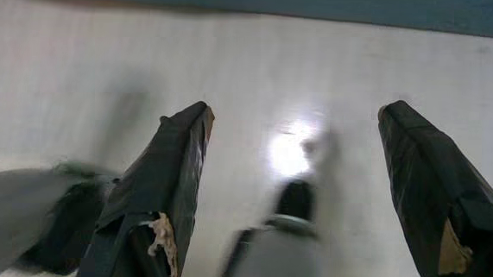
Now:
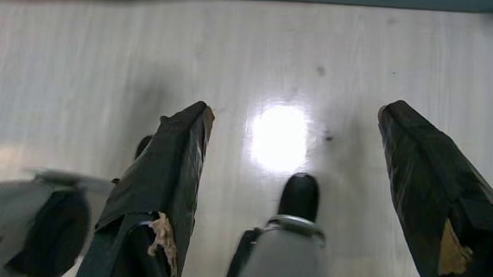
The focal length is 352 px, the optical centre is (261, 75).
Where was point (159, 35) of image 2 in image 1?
[233, 52]
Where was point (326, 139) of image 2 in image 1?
hidden
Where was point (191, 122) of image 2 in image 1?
on the gripper
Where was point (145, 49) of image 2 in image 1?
[218, 66]
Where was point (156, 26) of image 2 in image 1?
[230, 42]
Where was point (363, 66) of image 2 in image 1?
[452, 96]
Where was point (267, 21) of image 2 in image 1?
[350, 43]
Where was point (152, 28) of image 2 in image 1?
[226, 44]
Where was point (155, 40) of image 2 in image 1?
[229, 57]
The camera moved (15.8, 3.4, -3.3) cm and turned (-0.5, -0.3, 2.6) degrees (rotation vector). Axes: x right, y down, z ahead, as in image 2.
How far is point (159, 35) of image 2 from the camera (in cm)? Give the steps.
Same point in image 1: (233, 52)
Lens distortion: small
Corrected for the turn = (233, 52) rotated by (0.5, 0.3, -2.6) degrees = (234, 50)
Shift in x = 234 - 159 = 75 px
Pixels from centre = 234 - 261 = -27 px
Depth = (focal length * move right - pixels from centre * move ahead) / shift = (352 * 15.8 - (-27) * (-3.3)) / 75 = (5561.6 - 89.1) / 75 = 5472.5 / 75 = 73.0 cm
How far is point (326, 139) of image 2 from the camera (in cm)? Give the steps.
Same point in image 1: hidden, so can't triangulate
Depth by eye ~ 65.0 cm
